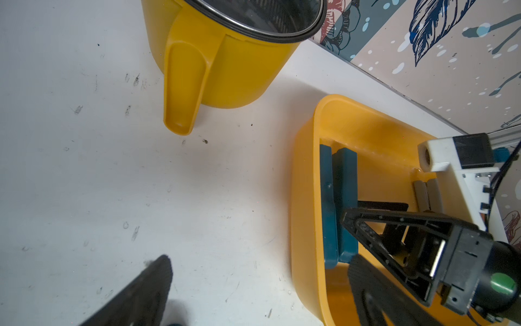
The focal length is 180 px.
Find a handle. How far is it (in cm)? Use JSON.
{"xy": [196, 35], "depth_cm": 11.5}
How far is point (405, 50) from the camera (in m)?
0.400
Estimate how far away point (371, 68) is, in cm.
44.3
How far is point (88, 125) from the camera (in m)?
0.176
